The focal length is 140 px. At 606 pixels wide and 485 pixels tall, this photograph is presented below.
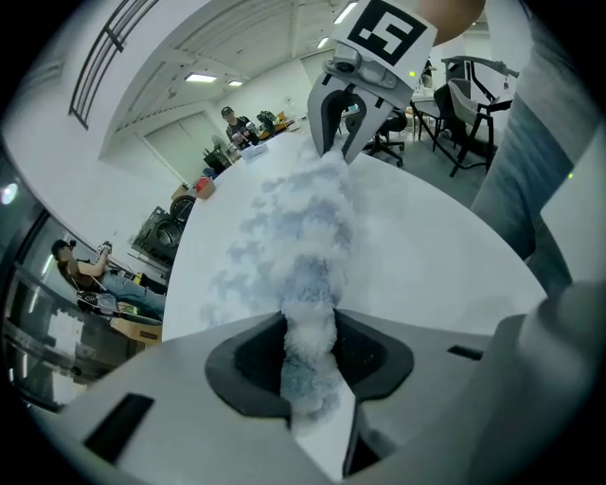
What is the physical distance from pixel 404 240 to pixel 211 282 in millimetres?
282

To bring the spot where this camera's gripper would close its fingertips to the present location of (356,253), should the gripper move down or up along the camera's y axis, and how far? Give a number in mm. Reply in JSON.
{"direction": "up", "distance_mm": 40}

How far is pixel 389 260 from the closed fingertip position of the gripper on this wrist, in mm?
85

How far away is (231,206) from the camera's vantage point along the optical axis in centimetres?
34.2

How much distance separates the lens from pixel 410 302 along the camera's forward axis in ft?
0.33

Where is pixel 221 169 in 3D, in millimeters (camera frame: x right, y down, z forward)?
(-2588, -2210, 3801)

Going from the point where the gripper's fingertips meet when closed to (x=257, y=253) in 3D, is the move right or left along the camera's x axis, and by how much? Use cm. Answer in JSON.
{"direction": "left", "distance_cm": 7.7}

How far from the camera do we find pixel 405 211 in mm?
150

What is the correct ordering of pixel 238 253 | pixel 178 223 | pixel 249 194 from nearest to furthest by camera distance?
1. pixel 238 253
2. pixel 249 194
3. pixel 178 223

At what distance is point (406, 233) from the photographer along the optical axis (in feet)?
0.45

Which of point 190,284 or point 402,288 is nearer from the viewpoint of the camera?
point 402,288

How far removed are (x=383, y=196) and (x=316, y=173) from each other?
0.09 metres

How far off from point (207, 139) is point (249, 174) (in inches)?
228.51

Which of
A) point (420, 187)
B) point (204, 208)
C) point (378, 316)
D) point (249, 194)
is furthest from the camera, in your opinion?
point (204, 208)

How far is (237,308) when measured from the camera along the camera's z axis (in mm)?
163

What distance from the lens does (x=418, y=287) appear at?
10.5cm

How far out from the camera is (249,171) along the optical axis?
0.46m

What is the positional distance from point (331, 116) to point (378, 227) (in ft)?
0.51

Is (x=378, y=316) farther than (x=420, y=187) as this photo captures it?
No

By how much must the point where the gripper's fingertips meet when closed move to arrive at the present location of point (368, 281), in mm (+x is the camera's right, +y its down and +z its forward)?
(52, -14, 15)

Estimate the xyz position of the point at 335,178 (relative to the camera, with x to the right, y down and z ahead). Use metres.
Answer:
(0.037, -0.074, 0.162)

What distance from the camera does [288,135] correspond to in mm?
562

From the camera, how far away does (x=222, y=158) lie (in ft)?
12.29

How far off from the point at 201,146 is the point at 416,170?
5.65 metres

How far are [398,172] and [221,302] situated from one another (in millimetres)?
332

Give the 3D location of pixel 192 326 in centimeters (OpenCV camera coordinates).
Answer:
(-18.1, 13.9, 17.5)

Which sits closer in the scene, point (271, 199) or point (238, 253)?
point (238, 253)
